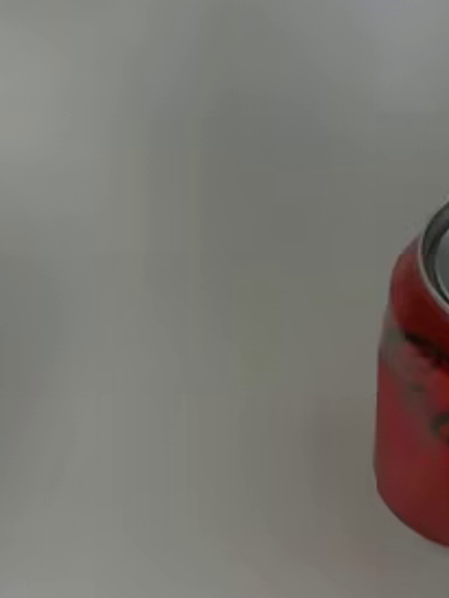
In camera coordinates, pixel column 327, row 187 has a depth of 0.416m.
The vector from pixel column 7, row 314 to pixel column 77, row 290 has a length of 0.031m.
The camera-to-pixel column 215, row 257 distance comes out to 0.393m.
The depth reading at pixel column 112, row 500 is 0.320m.
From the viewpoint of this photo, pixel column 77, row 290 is 0.387m away.
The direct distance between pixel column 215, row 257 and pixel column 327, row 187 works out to 0.067m.
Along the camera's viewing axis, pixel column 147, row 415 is 0.343m out.
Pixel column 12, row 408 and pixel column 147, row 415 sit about 0.054m from each other.
